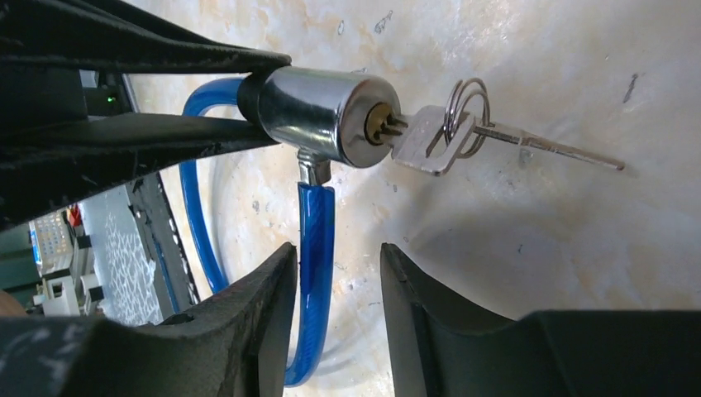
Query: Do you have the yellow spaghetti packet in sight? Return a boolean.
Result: false
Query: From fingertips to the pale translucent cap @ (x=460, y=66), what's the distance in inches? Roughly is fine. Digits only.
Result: not in view
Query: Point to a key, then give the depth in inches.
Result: (x=422, y=139), 3 inches
